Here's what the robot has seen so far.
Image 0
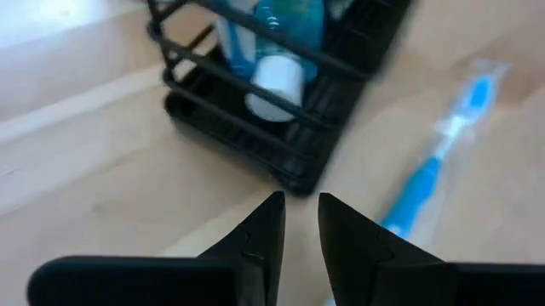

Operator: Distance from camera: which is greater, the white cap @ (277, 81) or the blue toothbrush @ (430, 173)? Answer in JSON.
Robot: {"value": "blue toothbrush"}
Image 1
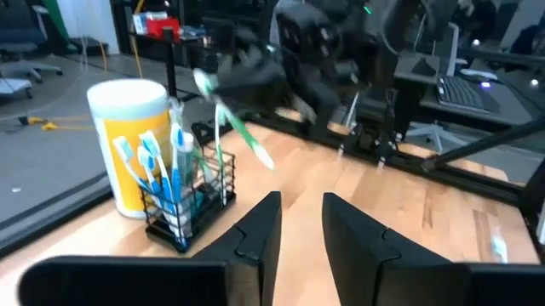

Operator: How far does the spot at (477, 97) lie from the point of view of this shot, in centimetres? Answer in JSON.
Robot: {"value_cm": 101.2}
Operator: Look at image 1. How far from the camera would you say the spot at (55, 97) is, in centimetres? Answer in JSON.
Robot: {"value_cm": 294.9}
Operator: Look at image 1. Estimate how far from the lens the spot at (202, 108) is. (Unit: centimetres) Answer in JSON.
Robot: {"value_cm": 302.5}
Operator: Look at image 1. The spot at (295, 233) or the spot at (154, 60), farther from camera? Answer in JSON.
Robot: {"value": "spot at (154, 60)"}
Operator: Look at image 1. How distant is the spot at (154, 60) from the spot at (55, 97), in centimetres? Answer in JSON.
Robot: {"value_cm": 177.0}
